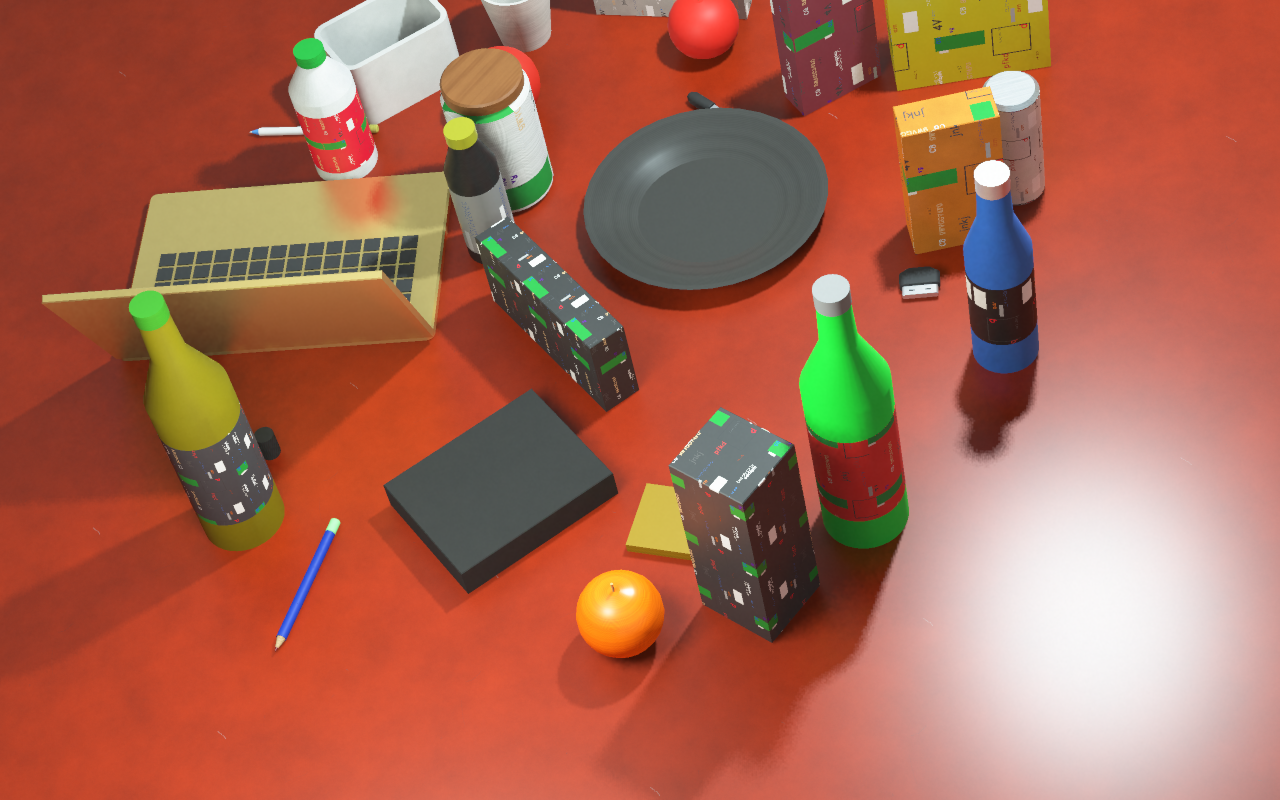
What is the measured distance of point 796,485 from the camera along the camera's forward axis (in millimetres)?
2177

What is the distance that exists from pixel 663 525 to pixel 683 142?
46.7 centimetres

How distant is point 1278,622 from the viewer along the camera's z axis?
86.66 inches

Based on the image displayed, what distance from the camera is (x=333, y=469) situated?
96.98 inches

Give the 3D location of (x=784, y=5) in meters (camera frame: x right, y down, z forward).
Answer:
(0.138, -0.376, 2.543)

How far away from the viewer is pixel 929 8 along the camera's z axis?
8.436 ft

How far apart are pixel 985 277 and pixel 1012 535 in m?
0.225

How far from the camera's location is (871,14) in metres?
2.605

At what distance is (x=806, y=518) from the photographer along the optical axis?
2218 millimetres

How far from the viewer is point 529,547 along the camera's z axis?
2361mm

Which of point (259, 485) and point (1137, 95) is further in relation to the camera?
point (1137, 95)

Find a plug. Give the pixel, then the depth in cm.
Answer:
(919,282), 247.8 cm

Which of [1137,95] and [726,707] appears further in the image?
[1137,95]

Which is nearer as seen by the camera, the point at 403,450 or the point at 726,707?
the point at 726,707

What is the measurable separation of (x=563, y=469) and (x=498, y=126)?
36.3cm

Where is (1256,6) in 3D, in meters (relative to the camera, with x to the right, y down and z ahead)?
(0.613, -0.391, 2.649)

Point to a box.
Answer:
(557, 313)

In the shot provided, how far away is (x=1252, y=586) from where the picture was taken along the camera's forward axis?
222.7 cm

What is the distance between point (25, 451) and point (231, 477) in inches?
11.72
